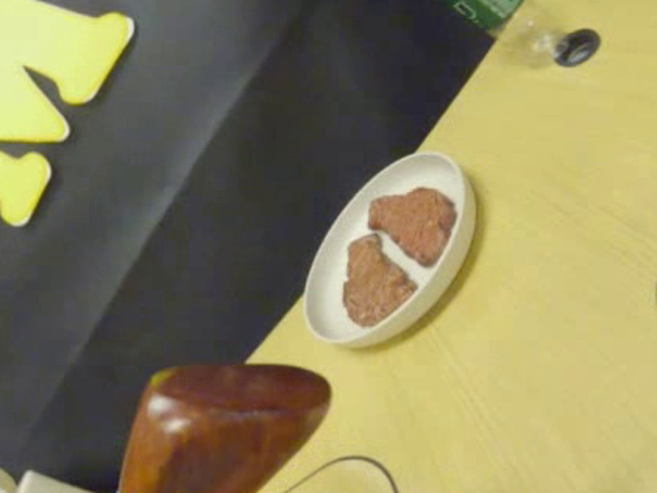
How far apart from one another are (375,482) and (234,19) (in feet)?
1.878

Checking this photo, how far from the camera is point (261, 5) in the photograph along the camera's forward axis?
0.553 meters

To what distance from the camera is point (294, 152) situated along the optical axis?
621 mm

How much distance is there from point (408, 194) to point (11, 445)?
715mm

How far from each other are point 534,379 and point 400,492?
0.121 m

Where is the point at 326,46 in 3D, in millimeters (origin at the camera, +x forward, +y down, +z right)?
(588, -285, 16)

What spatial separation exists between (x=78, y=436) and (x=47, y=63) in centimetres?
62.7

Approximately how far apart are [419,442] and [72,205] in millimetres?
524

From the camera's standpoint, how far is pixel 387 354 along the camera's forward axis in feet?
1.370

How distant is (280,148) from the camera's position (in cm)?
61.7

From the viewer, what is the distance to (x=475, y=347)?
341 millimetres

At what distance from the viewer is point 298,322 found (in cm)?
59.6

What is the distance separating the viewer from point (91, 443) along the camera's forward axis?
0.651 m

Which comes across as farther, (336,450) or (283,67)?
(283,67)

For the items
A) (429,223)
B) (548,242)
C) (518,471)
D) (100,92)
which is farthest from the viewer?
(100,92)

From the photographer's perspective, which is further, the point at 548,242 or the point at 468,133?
the point at 468,133

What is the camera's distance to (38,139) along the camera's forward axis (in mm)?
555

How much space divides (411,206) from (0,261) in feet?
1.765

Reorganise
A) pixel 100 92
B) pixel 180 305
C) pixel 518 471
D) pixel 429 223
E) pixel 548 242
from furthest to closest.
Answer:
pixel 180 305 → pixel 100 92 → pixel 429 223 → pixel 548 242 → pixel 518 471

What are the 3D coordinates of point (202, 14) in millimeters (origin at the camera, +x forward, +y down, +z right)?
(544, -329, -128)

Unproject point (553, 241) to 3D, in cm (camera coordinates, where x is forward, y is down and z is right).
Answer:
(33.6, -1.0, 16.5)

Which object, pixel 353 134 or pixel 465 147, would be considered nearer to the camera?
pixel 465 147

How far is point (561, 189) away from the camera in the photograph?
355 millimetres
